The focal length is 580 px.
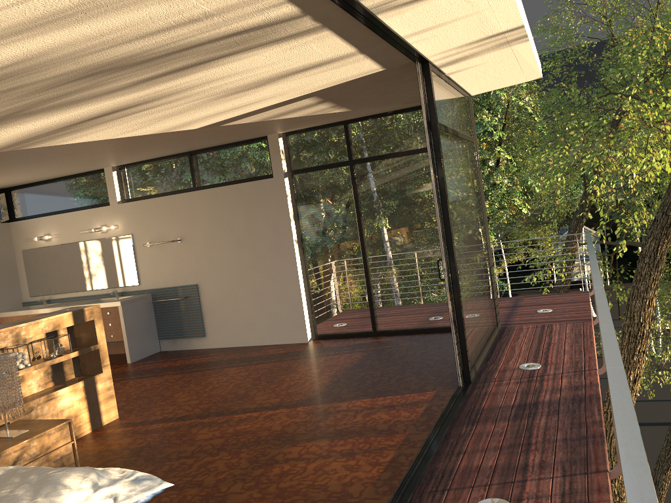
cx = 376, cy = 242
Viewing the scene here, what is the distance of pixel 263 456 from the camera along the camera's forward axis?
3625 millimetres

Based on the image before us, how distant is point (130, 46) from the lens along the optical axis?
272cm

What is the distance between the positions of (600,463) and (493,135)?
70.3 ft

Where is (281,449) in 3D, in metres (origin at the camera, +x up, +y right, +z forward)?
(-1.32, -0.61, 3.70)

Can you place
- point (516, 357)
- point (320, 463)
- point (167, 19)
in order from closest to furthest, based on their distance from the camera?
point (167, 19) < point (320, 463) < point (516, 357)

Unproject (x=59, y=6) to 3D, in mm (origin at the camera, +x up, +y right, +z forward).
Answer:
(905, -1214, 2221)

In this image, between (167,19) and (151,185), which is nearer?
(167,19)

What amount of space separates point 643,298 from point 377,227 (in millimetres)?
4213

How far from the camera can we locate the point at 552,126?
34.8 ft

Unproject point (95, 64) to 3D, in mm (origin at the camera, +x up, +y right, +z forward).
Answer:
(865, -1359, 2807)

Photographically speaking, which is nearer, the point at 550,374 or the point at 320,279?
the point at 550,374

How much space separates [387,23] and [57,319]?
329cm

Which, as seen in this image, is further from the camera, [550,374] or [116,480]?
[550,374]

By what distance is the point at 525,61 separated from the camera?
5.43 meters

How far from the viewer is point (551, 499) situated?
8.79 feet

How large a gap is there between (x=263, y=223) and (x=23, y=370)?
3.21m

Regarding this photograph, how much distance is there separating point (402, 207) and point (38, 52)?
4.29 meters

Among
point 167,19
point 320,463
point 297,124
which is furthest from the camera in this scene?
point 297,124

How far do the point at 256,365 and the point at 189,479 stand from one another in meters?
2.63

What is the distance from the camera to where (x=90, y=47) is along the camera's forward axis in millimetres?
2619

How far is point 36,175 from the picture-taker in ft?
21.7

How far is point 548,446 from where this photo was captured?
3.20 metres

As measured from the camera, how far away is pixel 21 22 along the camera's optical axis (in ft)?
7.39
